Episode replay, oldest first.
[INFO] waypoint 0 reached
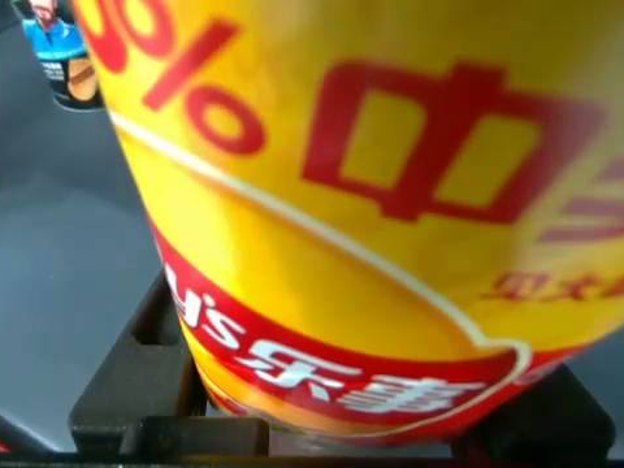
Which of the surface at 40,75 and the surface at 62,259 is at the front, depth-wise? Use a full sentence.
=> Comparing the surface at 40,75 with the surface at 62,259, the nearer to the camera is the surface at 62,259.
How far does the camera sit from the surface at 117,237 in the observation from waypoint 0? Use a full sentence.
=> The camera sees the surface at 117,237 in the observation from waypoint 0 at a depth of 273 mm.
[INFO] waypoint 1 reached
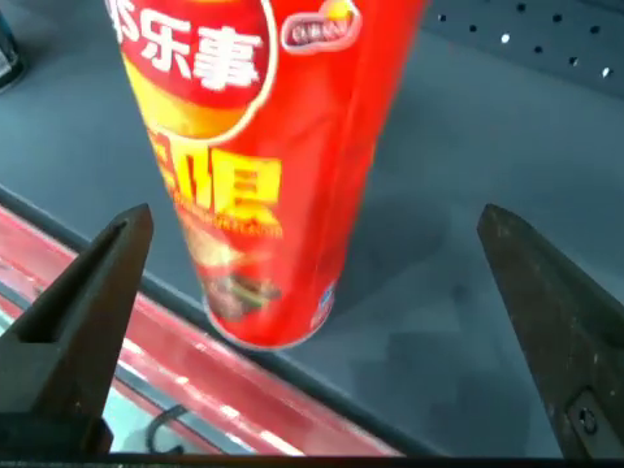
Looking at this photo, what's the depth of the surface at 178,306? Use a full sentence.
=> The z-distance from the camera to the surface at 178,306 is 215 mm.
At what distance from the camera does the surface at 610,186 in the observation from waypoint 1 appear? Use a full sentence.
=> From where the picture was taken, the surface at 610,186 in the observation from waypoint 1 is about 286 mm away.
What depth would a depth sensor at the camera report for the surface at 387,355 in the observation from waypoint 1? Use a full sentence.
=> The camera depth at the surface at 387,355 in the observation from waypoint 1 is 211 mm.
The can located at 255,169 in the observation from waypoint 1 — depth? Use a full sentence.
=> The estimated depth of the can located at 255,169 in the observation from waypoint 1 from the camera is 93 mm.
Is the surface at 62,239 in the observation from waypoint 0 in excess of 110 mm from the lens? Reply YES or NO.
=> YES
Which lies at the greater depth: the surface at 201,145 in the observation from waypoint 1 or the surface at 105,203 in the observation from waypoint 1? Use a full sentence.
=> Seen from the camera, of the surface at 201,145 in the observation from waypoint 1 and the surface at 105,203 in the observation from waypoint 1 the further one is the surface at 105,203 in the observation from waypoint 1.
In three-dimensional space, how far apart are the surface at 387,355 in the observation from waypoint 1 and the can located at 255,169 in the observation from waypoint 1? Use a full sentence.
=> The segment joining the surface at 387,355 in the observation from waypoint 1 and the can located at 255,169 in the observation from waypoint 1 has a length of 146 mm.
